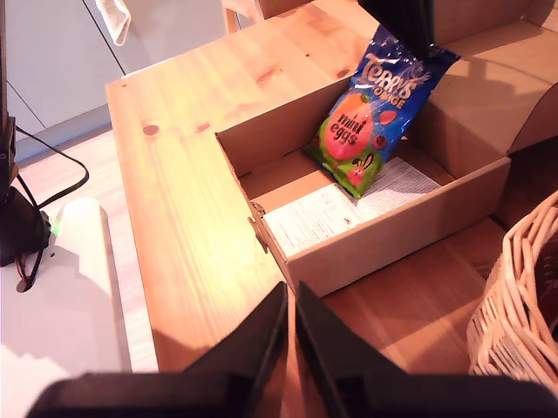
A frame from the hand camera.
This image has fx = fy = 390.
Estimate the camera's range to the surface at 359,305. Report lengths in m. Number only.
0.334
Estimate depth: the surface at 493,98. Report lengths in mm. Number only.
374
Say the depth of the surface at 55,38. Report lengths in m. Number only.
1.836
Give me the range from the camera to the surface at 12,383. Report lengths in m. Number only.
0.333
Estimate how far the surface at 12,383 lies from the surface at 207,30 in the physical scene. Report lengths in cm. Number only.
208.4
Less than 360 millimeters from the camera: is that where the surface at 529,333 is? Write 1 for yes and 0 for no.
1
